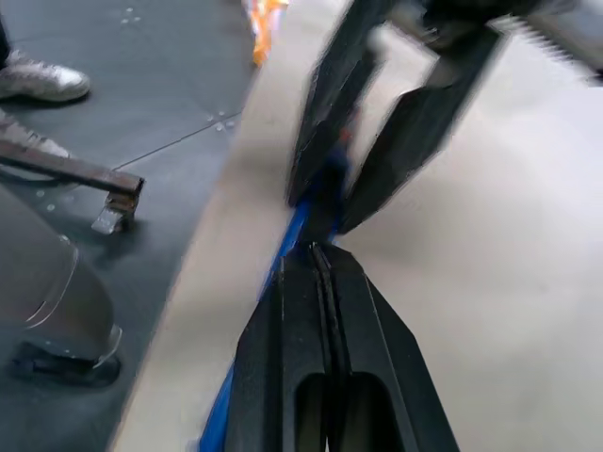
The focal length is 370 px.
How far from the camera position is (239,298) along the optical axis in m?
0.11

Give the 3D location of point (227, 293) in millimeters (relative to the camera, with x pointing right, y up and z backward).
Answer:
(-19, -20, -107)

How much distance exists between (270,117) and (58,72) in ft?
2.91

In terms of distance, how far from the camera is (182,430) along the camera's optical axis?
8.8 centimetres

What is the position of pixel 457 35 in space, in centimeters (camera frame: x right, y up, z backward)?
(4.4, 5.2, -10.1)

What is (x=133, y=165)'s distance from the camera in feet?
2.77

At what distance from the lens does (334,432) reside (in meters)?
0.06

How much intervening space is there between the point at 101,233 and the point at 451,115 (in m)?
0.80

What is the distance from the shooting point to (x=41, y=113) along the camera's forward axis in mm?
836

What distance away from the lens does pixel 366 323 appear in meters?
0.06

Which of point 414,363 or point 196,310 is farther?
point 196,310

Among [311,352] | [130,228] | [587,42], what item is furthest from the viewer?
[130,228]

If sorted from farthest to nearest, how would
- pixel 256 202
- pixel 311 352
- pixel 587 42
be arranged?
pixel 256 202
pixel 587 42
pixel 311 352

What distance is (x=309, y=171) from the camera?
0.11 metres

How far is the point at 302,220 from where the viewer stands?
0.11 meters

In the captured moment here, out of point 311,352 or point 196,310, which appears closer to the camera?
point 311,352

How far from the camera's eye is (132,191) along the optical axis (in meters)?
0.71

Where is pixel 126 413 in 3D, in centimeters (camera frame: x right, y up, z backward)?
(-3.9, -4.4, -8.6)

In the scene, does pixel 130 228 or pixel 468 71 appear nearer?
pixel 468 71

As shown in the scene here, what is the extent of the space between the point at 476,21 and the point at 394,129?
3.4 centimetres

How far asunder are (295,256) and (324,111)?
0.04 m

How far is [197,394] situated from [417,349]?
5.8 centimetres
